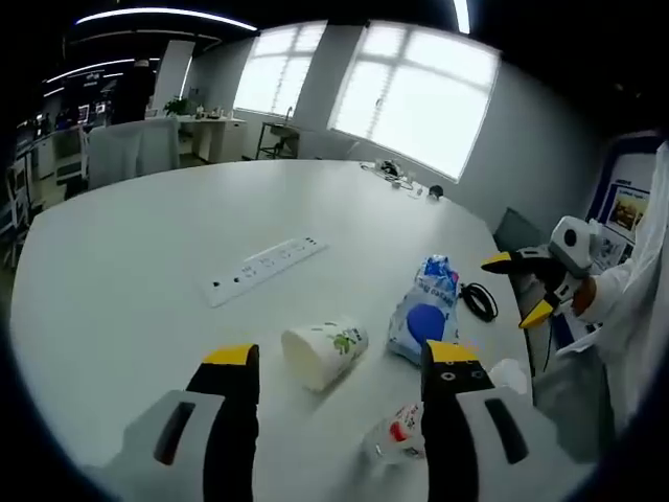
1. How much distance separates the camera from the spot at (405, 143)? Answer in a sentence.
The camera sees the spot at (405, 143) at a depth of 221.8 cm.
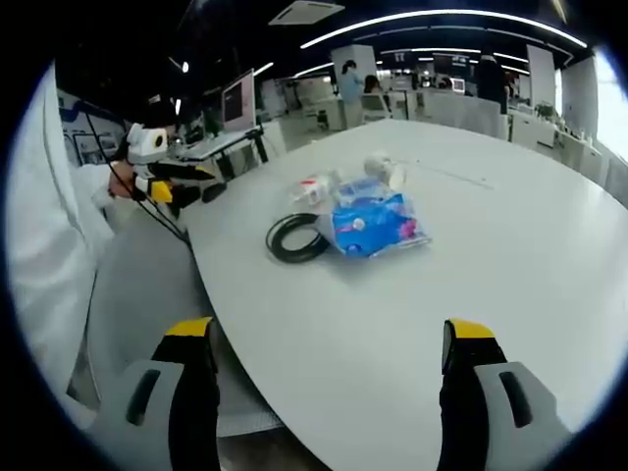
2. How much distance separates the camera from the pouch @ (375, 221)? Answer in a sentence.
The camera sees the pouch @ (375, 221) at a depth of 30.4 cm.
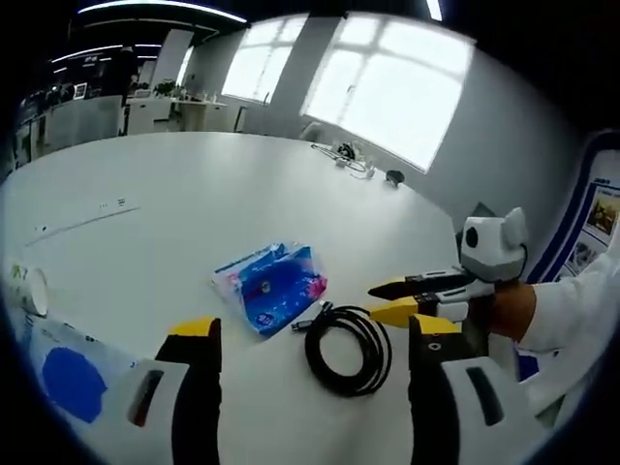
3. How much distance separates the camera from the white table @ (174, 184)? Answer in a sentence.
The camera sees the white table @ (174, 184) at a depth of 36.1 cm.
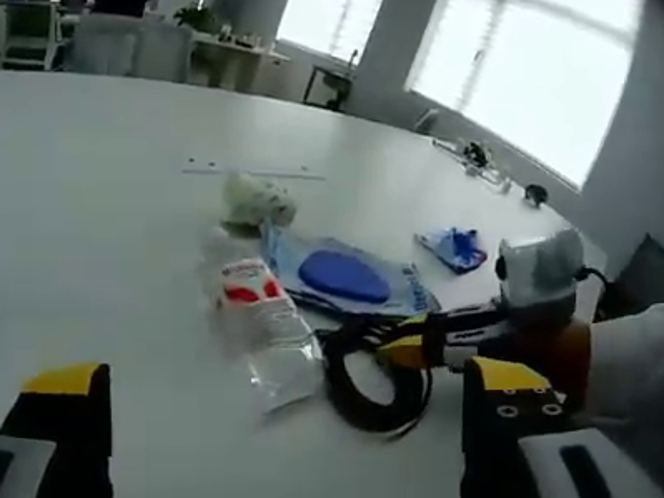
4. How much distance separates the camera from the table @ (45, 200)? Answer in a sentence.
The camera sees the table @ (45, 200) at a depth of 30.0 cm.
